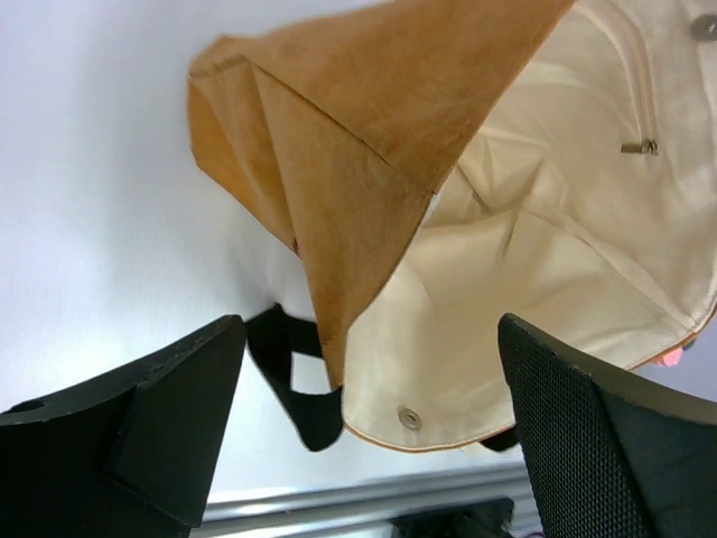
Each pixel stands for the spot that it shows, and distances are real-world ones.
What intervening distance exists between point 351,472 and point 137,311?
0.281m

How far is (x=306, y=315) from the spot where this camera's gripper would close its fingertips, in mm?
283

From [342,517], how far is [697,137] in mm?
469

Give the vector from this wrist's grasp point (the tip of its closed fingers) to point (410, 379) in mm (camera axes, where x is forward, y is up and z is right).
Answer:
(139, -53, 30)

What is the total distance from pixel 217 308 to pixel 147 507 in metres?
0.308

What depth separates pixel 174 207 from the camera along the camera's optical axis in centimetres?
35.6

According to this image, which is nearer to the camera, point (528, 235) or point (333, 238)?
point (333, 238)

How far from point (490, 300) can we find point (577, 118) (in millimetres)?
152

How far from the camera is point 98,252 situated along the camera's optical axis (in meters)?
0.334

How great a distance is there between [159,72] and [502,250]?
0.316 meters

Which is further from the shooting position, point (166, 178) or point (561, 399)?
point (166, 178)

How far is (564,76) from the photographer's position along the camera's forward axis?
11.72 inches

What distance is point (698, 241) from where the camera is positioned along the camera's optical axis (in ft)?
0.900

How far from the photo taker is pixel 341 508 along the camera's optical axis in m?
0.475

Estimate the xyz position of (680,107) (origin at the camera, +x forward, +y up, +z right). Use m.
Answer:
(0.245, 0.092, 0.179)

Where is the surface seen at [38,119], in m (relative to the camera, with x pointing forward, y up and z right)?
(0.306, 0.106, -0.231)

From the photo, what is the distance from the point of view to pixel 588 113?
0.305m

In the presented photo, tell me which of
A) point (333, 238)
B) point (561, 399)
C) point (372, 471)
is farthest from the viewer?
point (372, 471)

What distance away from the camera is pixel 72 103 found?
1.032 feet

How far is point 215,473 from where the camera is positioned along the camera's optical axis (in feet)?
1.317

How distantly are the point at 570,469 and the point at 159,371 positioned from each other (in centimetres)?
9.2

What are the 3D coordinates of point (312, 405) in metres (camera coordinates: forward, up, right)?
(0.204, -0.063, -0.024)

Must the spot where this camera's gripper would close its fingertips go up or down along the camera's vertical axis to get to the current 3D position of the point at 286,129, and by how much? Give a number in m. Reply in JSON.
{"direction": "up", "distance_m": 0.080}

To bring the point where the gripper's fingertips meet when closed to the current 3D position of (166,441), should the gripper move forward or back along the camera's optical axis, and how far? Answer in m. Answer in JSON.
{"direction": "back", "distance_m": 0.054}

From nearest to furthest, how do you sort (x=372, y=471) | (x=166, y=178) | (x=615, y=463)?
(x=615, y=463) → (x=166, y=178) → (x=372, y=471)

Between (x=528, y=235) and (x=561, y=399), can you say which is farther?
(x=528, y=235)

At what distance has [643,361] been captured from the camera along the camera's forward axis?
0.281m
